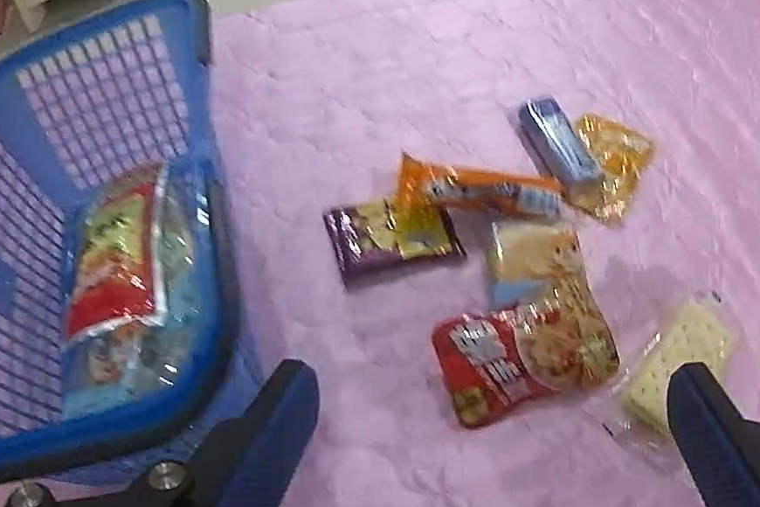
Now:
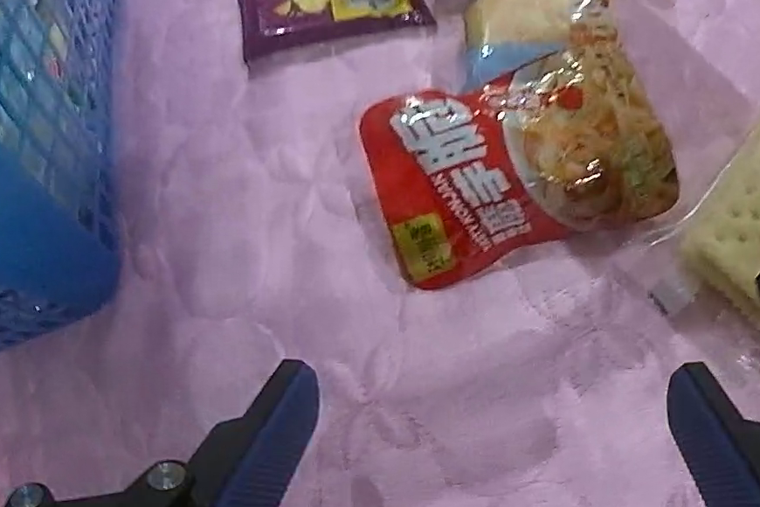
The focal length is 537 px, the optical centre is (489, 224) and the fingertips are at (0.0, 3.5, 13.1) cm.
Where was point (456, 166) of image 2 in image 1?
[489, 361]
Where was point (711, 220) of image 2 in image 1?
[639, 381]
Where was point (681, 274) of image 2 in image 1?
[621, 412]
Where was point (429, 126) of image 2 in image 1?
[472, 338]
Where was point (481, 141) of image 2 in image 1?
[503, 346]
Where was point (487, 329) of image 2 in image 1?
[509, 449]
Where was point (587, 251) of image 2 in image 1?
[564, 402]
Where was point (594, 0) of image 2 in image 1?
[567, 247]
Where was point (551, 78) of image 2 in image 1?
[541, 305]
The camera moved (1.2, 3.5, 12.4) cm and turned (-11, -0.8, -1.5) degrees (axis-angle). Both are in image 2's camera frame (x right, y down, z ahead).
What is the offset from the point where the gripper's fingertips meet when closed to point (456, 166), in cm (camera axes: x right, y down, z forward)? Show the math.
Match in image 1: (489, 361)
Lens distortion: small
Corrected for the turn = (489, 361) rotated by (11, 0.8, 1.5) degrees = (494, 255)
Shift in y = 255 - 166 = 89 px
Pixels from centre = 255 - 224 = 31 px
Depth = (focal length * move down - pixels from centre * move ahead) / shift = (537 * 3.5 - 31 * 12.4) / 89 = (1879.5 - 384.4) / 89 = 1495.1 / 89 = 16.8 cm
Right of the camera = (x - centre x) * depth / focal length = (456 - 489) * 16.8 / 537 = -1.0 cm
Down from the camera = (y - centre y) * depth / focal length = (166 - 224) * 16.8 / 537 = -1.8 cm
Offset = (right, down, depth) - fingertips = (-1.0, -1.8, 16.8) - (0.0, 3.5, 13.1) = (-1.0, -5.3, 3.7) cm
Between the fingers? no
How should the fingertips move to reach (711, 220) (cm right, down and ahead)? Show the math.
Match in image 1: (639, 381)
Lens distortion: small
Corrected for the turn = (639, 381) rotated by (11, 0.8, 1.5) degrees = (639, 278)
Shift in x = 639 - 711 = -72 px
Pixels from centre = 639 - 489 = 150 px
Depth = (focal length * move right - pixels from centre * move ahead) / shift = (537 * 1.2 - 150 * 12.4) / (-72) = (644.4 - 1860) / (-72) = -1215.6 / (-72) = 16.9 cm
Right of the camera: about 7.4 cm
Down from the camera: about -0.1 cm
Offset = (right, down, depth) - fingertips = (7.4, -0.1, 16.9) - (0.0, 3.5, 13.1) = (7.4, -3.6, 3.8) cm
Between the fingers? no
